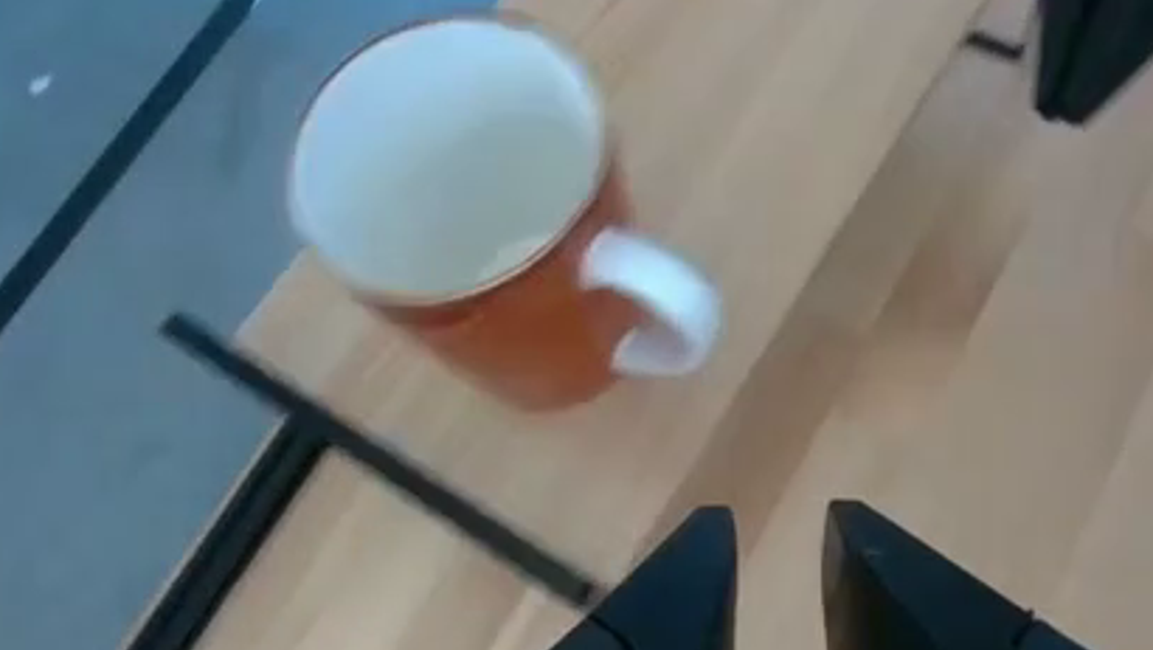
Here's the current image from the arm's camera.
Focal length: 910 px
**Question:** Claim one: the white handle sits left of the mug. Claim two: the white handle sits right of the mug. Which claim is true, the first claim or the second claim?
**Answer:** The second claim

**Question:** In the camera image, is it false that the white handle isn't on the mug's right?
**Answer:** Yes

